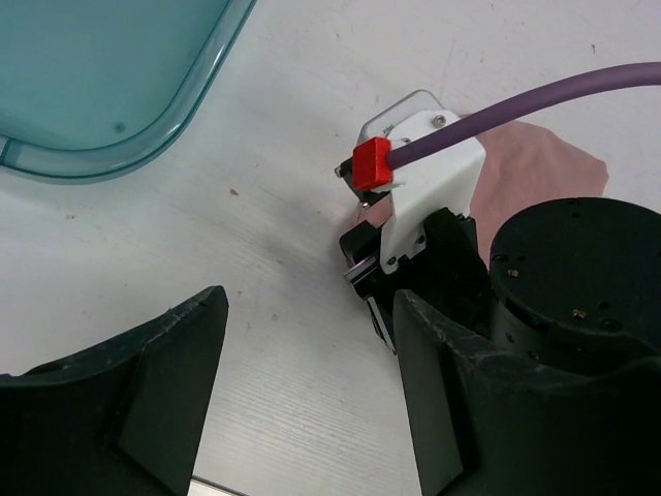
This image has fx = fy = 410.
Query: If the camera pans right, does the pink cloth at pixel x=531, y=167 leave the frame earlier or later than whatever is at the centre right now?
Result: later
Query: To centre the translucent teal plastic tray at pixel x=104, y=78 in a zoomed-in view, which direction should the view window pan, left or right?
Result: left
